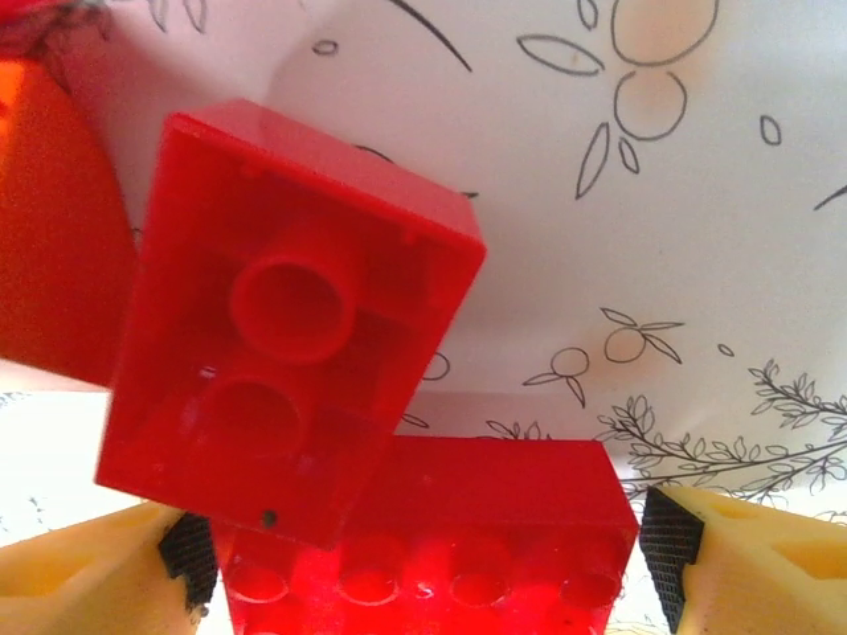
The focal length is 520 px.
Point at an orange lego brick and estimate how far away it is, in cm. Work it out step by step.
Position in the image: (66, 232)
Edge pixels: (68, 95), (68, 375)
Span in the image = 375 − 95 = 280 px
Actual span ≈ 3.4 cm
Distance from the camera = focal length × actual span / span in the image = 520 × 3.4 / 280 = 6.3 cm
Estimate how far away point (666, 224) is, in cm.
7.4
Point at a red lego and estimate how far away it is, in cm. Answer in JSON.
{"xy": [248, 234], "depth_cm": 5.2}
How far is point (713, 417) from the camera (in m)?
0.090
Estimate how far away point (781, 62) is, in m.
0.065
